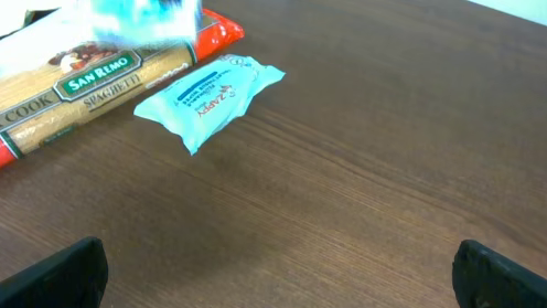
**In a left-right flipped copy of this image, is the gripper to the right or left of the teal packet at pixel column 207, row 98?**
Left.

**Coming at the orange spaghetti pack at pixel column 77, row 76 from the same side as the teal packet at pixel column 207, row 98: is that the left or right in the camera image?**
Right.

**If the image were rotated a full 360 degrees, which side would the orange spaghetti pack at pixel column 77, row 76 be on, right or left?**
Left.

